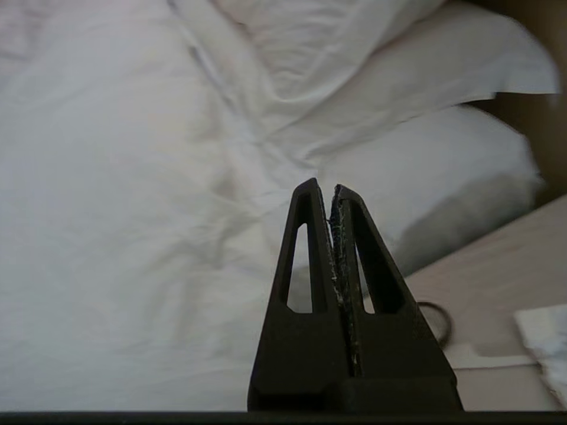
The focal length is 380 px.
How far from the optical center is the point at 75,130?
0.445 meters

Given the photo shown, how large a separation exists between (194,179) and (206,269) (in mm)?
95

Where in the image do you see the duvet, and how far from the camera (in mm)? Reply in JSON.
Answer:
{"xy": [97, 206], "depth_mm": 394}

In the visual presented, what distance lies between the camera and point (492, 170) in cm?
49.1

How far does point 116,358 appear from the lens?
0.338 m

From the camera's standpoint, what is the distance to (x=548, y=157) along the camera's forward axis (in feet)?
1.924

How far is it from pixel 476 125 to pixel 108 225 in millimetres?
491

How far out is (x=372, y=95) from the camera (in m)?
0.499

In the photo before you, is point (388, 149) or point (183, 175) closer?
point (183, 175)

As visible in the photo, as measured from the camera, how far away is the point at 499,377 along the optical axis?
36.5cm

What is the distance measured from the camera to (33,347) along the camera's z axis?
339 millimetres

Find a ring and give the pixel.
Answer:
(441, 321)

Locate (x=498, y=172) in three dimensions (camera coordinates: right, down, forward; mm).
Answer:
(283, -53, 492)

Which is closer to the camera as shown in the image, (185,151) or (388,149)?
(185,151)

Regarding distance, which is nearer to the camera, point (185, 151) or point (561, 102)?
point (185, 151)

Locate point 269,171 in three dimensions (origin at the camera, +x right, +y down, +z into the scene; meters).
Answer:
(-0.018, -0.052, 0.493)

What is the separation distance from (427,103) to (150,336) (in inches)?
18.19

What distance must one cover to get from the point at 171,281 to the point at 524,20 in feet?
1.934

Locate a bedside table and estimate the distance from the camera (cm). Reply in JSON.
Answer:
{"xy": [541, 265], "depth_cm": 43.7}

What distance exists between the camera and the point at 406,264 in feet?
1.632
